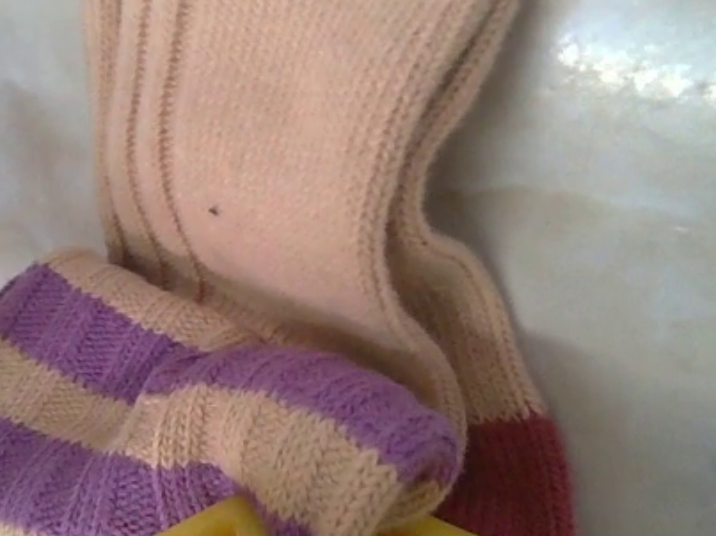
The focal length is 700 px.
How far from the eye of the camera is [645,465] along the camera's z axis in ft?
0.30

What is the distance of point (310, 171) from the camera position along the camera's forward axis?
0.09 meters

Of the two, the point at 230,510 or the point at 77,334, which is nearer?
the point at 230,510

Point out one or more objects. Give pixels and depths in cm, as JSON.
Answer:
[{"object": "tan sock", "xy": [313, 103], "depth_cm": 8.8}]

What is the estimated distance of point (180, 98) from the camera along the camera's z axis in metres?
0.10

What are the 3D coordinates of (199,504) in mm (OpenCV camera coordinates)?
(-20, 29, 84)

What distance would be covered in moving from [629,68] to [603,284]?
0.084 ft

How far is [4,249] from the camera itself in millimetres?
168

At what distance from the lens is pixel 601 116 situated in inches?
3.31

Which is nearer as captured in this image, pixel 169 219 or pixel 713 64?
pixel 713 64

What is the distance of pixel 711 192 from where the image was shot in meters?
0.08

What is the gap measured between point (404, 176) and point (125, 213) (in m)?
0.05

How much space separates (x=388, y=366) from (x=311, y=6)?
4.7 cm

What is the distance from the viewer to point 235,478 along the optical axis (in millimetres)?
80

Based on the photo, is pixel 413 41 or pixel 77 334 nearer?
pixel 413 41

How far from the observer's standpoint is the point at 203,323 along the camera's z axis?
103 millimetres

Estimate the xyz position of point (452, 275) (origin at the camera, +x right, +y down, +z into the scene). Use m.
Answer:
(0.012, 0.001, 0.091)

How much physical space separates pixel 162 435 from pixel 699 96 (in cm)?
7.4
